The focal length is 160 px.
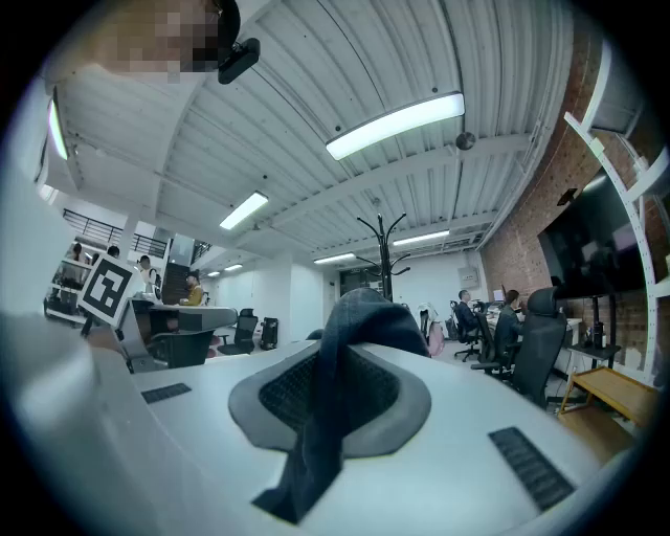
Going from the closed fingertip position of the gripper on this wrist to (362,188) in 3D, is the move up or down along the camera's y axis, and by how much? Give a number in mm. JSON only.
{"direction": "up", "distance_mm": 1063}

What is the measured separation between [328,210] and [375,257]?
2.59m

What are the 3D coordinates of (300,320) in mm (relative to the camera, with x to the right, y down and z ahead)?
(-934, 1522, 4100)

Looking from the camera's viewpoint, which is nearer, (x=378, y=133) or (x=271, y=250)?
(x=378, y=133)

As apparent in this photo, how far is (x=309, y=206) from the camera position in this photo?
7.907ft

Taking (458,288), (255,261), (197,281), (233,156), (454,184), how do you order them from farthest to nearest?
(255,261) > (458,288) > (197,281) > (454,184) > (233,156)

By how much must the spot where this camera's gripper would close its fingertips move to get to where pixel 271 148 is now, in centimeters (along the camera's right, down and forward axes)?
(-73.4, -141.0, 141.7)

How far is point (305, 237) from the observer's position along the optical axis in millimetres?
3890

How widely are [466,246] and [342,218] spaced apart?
135.52 inches

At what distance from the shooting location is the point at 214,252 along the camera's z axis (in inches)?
174.49

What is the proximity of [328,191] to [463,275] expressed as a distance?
162.46 inches

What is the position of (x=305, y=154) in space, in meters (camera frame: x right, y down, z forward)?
(-0.363, -1.325, 1.658)

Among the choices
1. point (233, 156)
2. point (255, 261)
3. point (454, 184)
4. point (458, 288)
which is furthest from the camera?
point (255, 261)

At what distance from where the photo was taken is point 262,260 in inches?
186.81

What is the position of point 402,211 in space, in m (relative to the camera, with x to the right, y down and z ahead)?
(1.293, -1.019, 2.837)

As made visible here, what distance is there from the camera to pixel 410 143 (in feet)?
4.84

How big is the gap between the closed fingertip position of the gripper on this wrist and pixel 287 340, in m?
4.27

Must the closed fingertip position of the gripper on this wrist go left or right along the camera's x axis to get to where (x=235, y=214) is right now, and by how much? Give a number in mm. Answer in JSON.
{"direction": "left", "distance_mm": 1462}

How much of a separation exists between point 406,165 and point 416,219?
1.65m

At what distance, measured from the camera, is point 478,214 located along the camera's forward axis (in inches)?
103.26

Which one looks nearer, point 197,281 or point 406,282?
point 197,281

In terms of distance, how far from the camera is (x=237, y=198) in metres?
2.29

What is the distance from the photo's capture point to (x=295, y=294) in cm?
413.0

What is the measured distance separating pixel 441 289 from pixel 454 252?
44.76 inches

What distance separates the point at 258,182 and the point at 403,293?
14.845 feet

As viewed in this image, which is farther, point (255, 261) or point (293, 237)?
point (255, 261)

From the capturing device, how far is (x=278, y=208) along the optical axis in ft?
8.81
